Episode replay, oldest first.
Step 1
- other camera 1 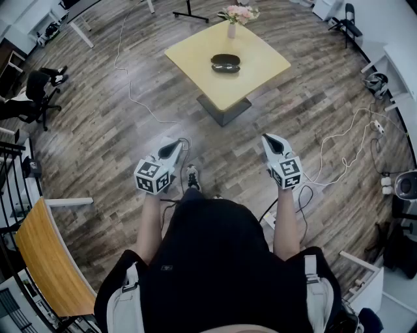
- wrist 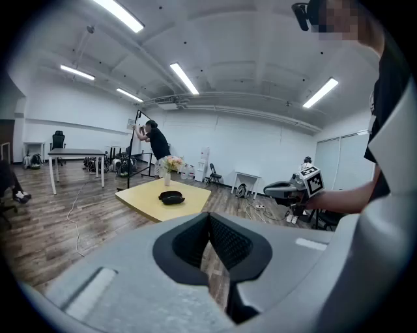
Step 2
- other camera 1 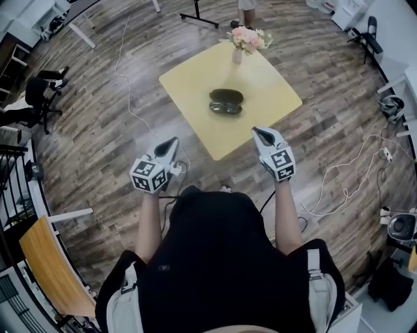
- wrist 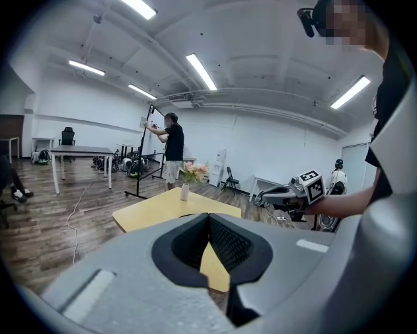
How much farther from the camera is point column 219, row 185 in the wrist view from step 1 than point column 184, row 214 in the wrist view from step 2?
10.7ft
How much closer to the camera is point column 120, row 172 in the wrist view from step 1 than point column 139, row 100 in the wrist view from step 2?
4.8ft
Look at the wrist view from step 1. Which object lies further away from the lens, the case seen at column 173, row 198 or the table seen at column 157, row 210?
the case
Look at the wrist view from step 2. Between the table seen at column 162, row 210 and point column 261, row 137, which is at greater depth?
point column 261, row 137
